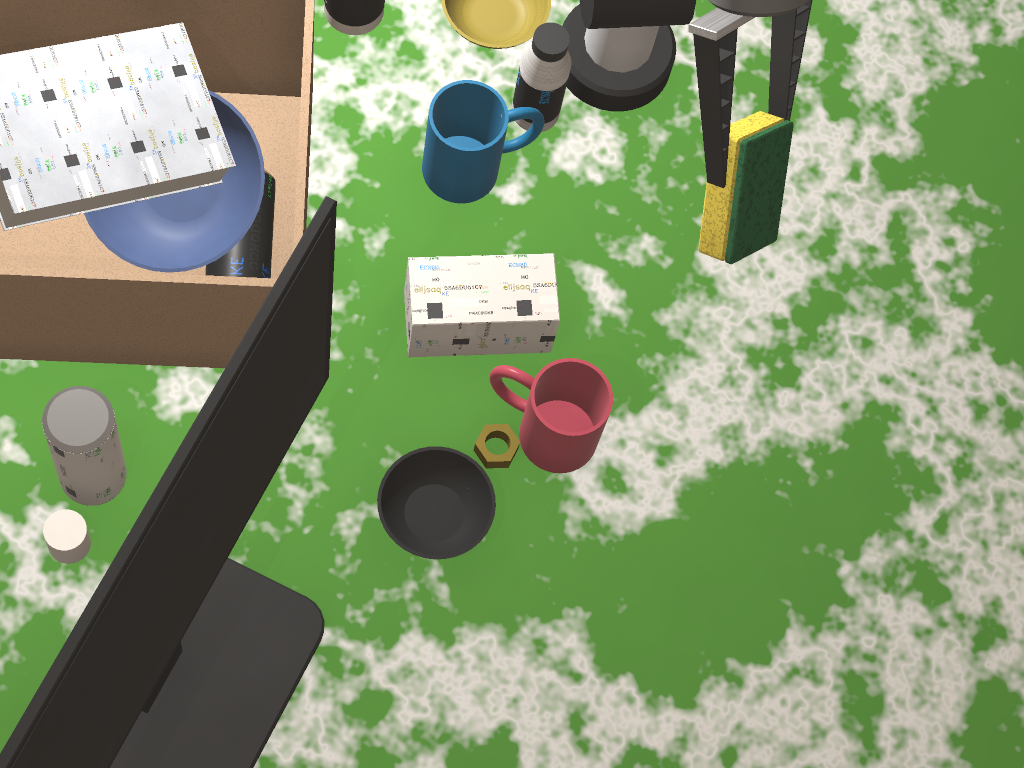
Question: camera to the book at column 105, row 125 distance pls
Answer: 1.63 m

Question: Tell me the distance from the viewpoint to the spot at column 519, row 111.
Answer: 1.77 m

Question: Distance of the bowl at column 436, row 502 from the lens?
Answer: 1.73 m

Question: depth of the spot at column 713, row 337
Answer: 1.81 m

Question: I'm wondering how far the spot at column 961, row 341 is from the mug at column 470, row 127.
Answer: 0.46 m

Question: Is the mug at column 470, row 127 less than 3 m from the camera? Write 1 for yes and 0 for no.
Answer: 1

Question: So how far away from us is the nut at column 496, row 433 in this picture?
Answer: 1.75 m

